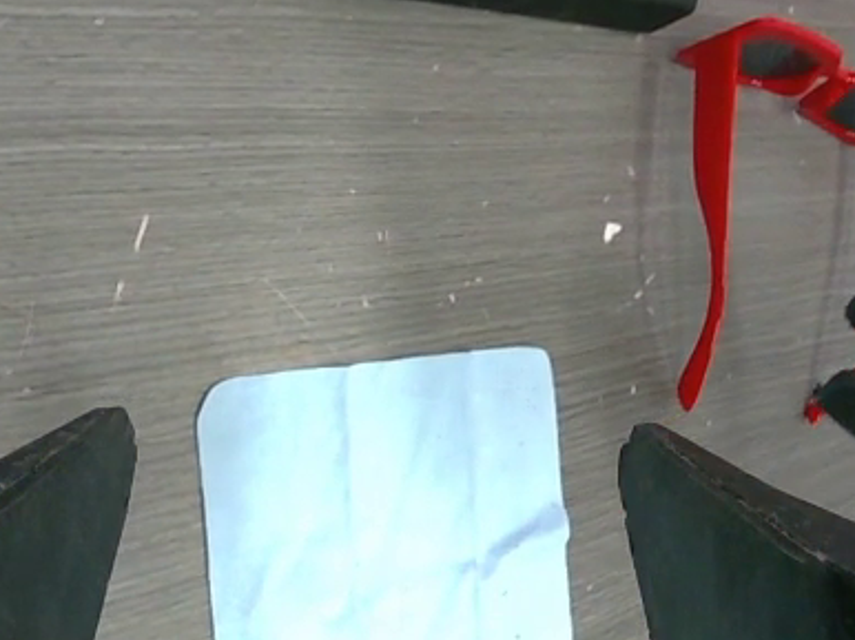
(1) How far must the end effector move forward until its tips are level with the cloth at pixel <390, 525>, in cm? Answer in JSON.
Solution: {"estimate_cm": 4.8}
